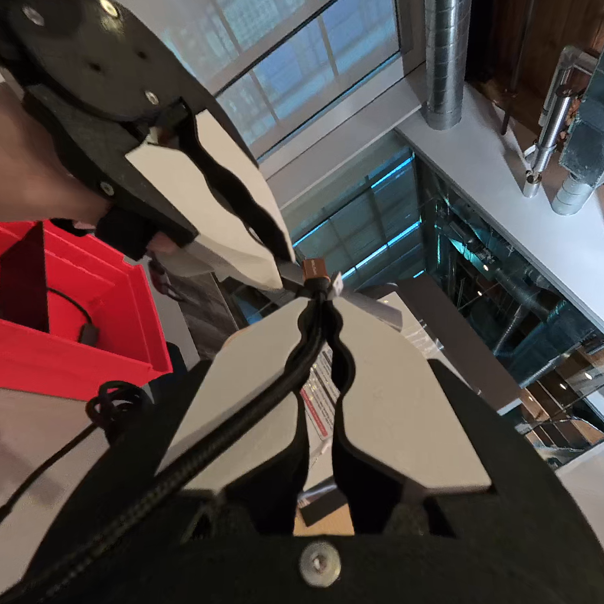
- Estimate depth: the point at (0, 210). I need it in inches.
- 6.8 inches
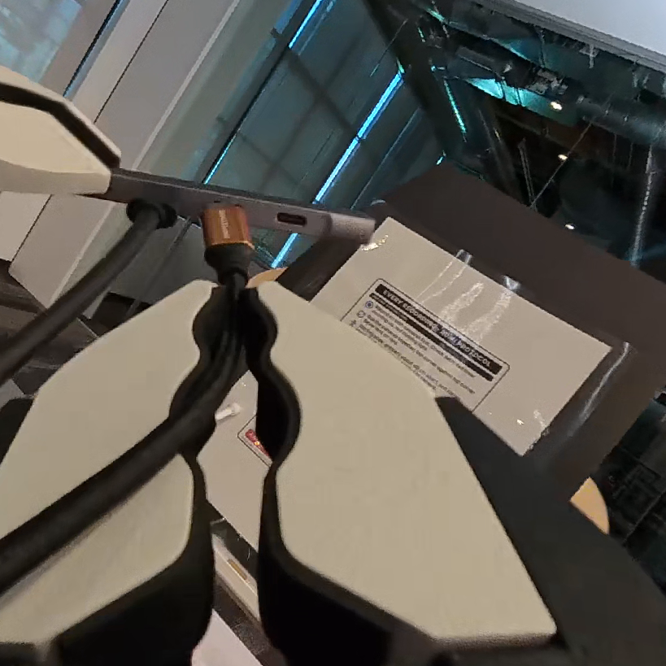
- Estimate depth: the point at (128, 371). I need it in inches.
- 3.8 inches
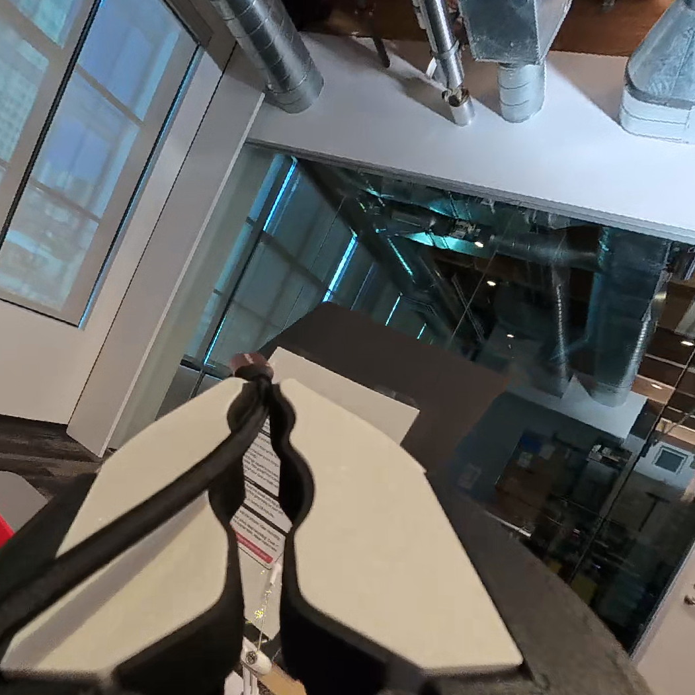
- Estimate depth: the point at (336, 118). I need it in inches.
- 139.9 inches
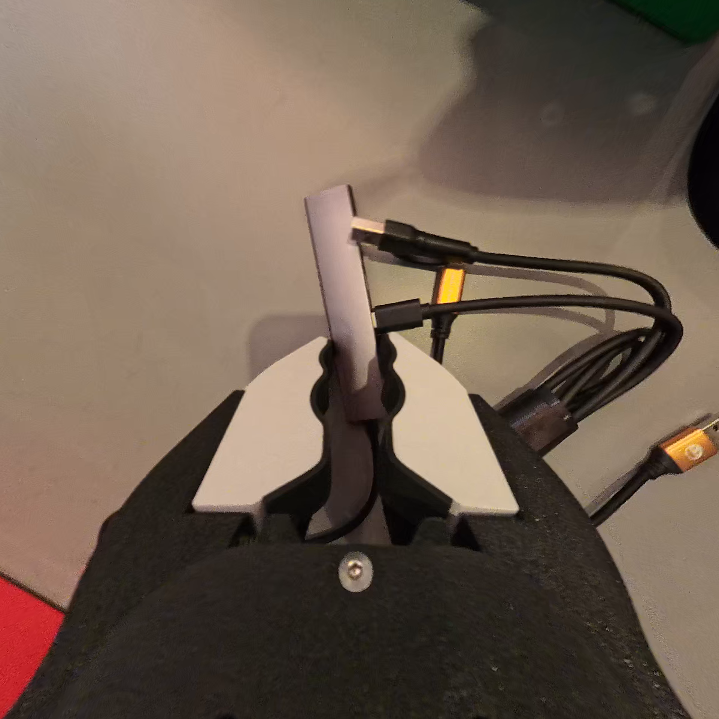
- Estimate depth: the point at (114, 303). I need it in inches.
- 5.8 inches
